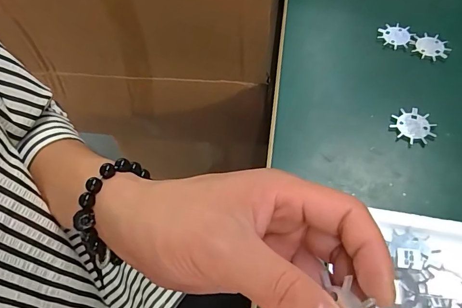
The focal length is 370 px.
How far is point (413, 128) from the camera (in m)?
0.364
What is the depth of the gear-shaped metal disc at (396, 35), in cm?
43.8
